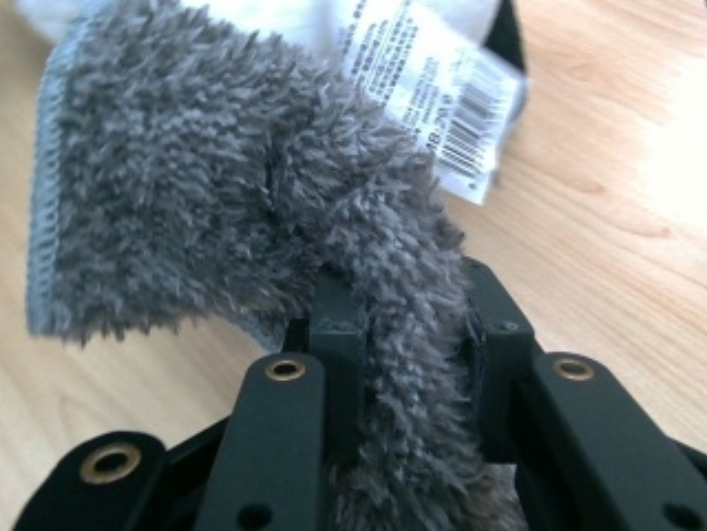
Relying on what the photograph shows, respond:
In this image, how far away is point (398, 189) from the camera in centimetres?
8.9

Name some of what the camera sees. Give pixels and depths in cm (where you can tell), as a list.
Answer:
- white printed label (425,89)
- cloth (226,189): 9.6 cm

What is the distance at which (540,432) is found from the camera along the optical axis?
0.07 m

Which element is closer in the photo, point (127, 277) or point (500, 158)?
point (127, 277)

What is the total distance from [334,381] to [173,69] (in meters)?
0.07

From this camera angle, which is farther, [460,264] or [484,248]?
[484,248]

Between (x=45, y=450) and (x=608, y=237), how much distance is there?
0.24m

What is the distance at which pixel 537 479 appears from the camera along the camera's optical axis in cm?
6.8

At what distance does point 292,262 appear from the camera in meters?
0.10

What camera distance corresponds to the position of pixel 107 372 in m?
0.19

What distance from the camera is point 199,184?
9.5 centimetres

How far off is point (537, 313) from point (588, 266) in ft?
0.10

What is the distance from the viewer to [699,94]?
239 millimetres

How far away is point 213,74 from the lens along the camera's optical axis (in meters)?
0.09

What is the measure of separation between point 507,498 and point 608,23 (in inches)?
10.92

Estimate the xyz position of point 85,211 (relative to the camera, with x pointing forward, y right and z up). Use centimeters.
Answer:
(9.5, -5.3, 1.1)

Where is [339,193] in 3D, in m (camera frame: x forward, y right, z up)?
(0.090, -0.003, 0.013)

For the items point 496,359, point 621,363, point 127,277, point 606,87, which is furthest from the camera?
point 606,87
